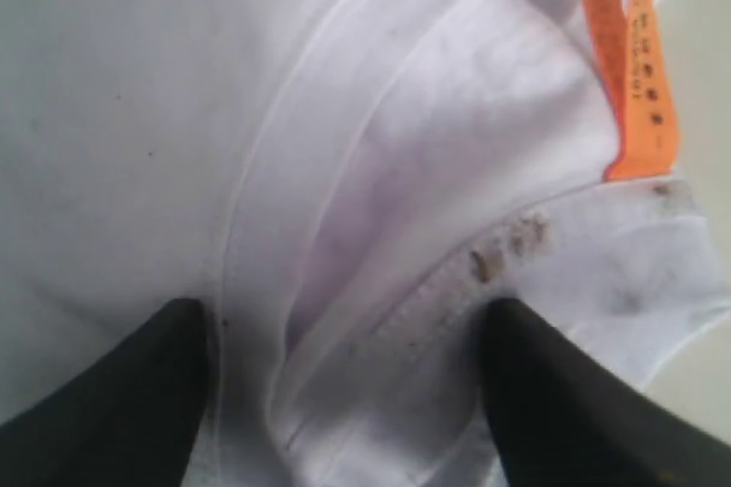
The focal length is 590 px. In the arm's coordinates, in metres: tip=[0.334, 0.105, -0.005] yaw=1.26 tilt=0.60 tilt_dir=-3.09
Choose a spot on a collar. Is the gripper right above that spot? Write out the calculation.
Collar: at (382, 274)
Going straight down, the gripper lands at: (341, 336)
Error right in the image ≈ 0.010 m
Error up in the image ≈ 0.012 m
Image right, in the arm's axes = (cos(yaw), sin(yaw)) = (cos(1.26), sin(1.26)) = (0.306, 0.952)
Image up, in the arm's axes = (-sin(yaw), cos(yaw)) = (-0.952, 0.306)
Move = error right · image right + error up · image up = 0.010 · (0.306, 0.952) + 0.012 · (-0.952, 0.306) = (-0.008, 0.013) m
Target = tip + move = (0.334, 0.105) + (-0.008, 0.013) = (0.326, 0.118) m
Distance to move = √((-0.008)² + 0.013²) = 0.015 m
Lined up (within 0.02 m)? 0.015 < 0.02, so yes
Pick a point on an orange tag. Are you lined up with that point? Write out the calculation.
Orange tag: at (623, 57)
Going straight down, the gripper lands at: (341, 336)
Error right in the image ≈ 0.054 m
Error up in the image ≈ 0.053 m
Image right, in the arm's axes = (cos(yaw), sin(yaw)) = (cos(1.26), sin(1.26)) = (0.306, 0.952)
Image up, in the arm's axes = (-sin(yaw), cos(yaw)) = (-0.952, 0.306)
Move = error right · image right + error up · image up = 0.054 · (0.306, 0.952) + 0.053 · (-0.952, 0.306) = (-0.034, 0.068) m
Target = tip + move = (0.334, 0.105) + (-0.034, 0.068) = (0.300, 0.173) m
Distance to move = √((-0.034)² + 0.068²) = 0.076 m
Lined up (within 0.02 m)? 0.076 ≥ 0.02, so no
